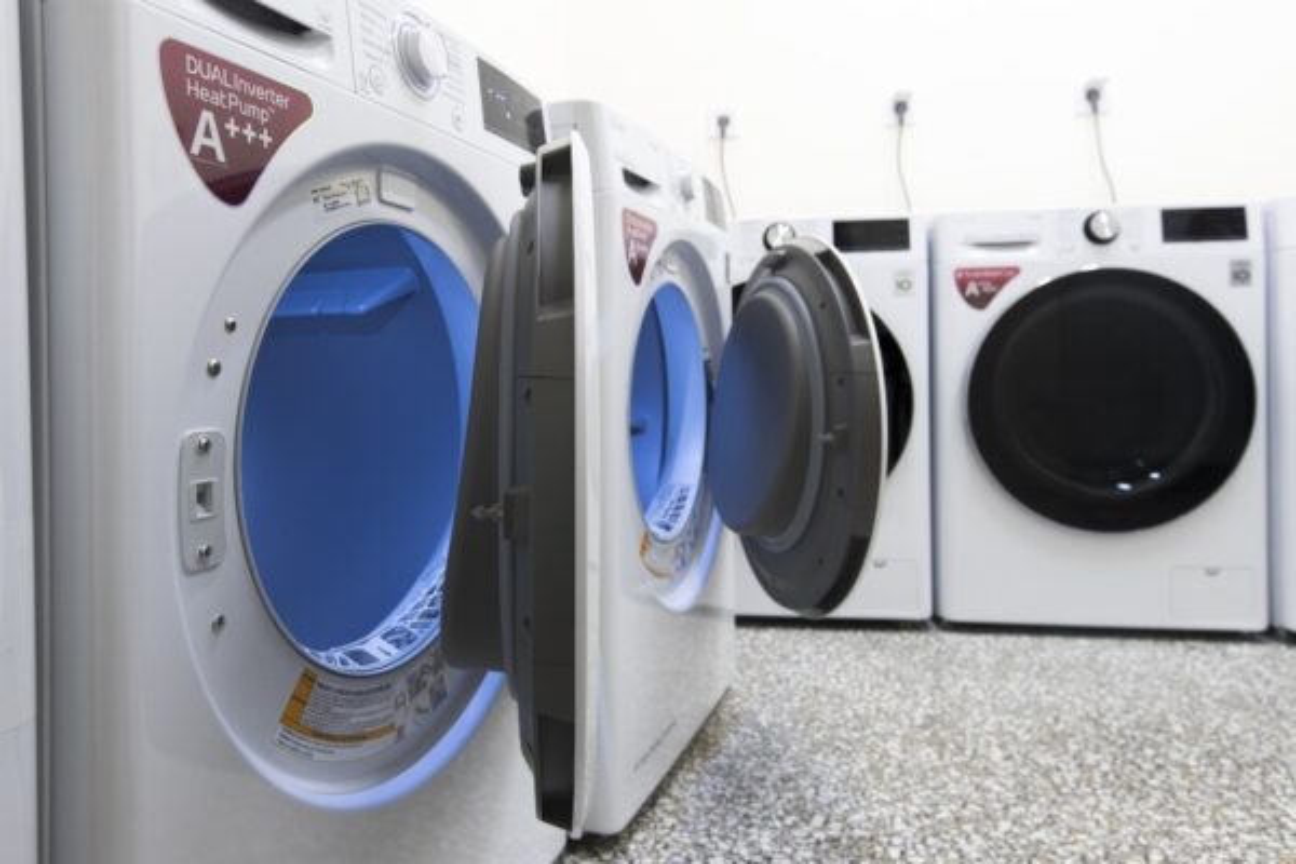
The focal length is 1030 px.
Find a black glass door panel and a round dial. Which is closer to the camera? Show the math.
Black glass door panel: pixel (1111, 400), depth ≈ 185.8 cm
Round dial: pixel (420, 57), depth ≈ 84.3 cm
Compare the depths: 84.3 < 185.8
Closer: round dial
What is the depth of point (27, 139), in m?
0.621
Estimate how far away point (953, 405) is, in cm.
195.0
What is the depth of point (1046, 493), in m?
1.870
